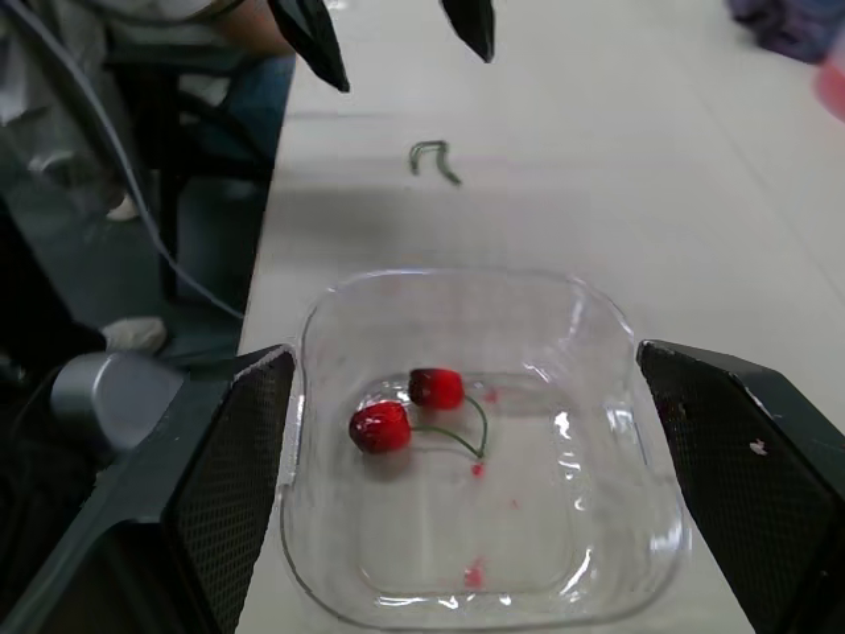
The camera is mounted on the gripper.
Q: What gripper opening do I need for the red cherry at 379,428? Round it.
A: 0.03 metres
